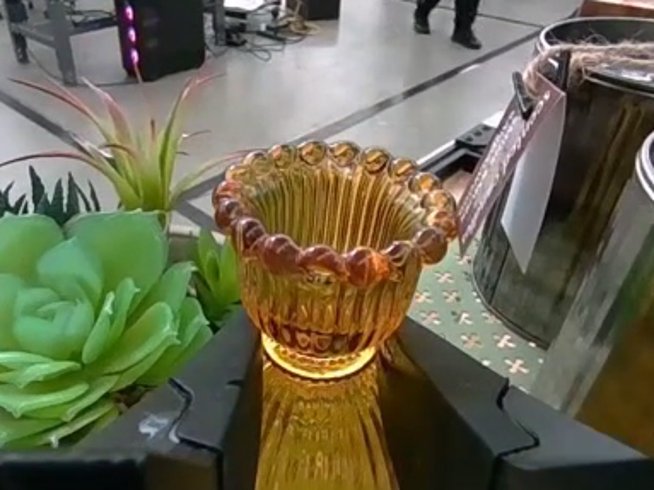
- am i right that the spot at pixel (x=93, y=52) is further from camera than the spot at pixel (x=509, y=14)
Reply YES or NO.
- NO.
- Now find how far the spot at pixel (x=145, y=378) is from the amber holder at pixel (x=333, y=284). Answer in a sentence. Don't guess: give "skip" if it isn't shown.
- I'd say 0.1m.
